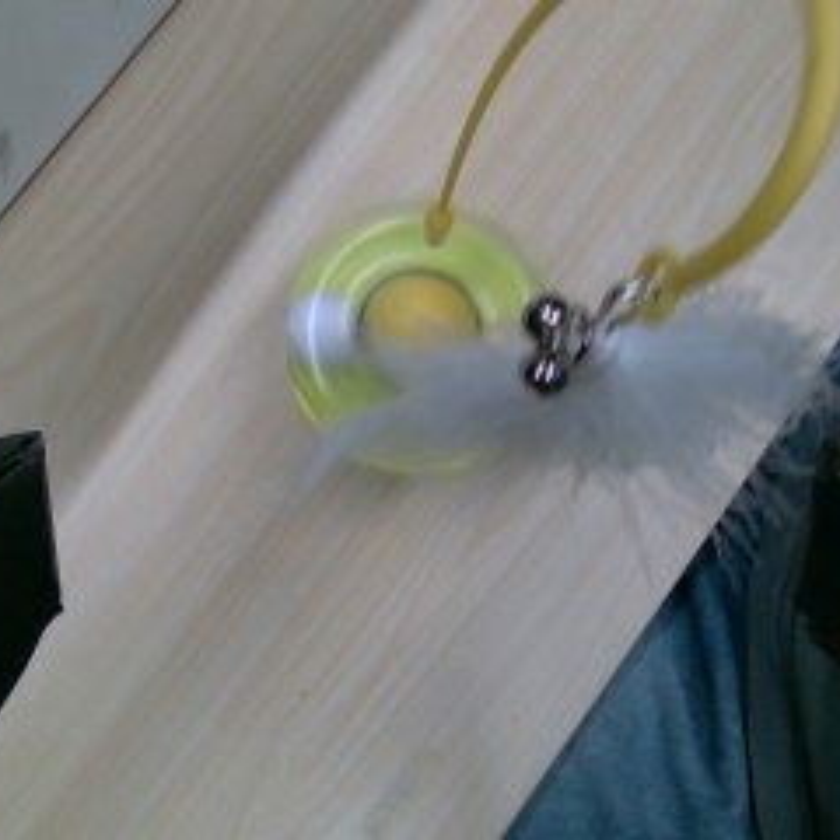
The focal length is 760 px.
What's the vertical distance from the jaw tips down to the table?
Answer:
17.2 centimeters
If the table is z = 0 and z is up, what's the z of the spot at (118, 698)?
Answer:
0.0 centimeters
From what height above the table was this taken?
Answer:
28.5 centimeters
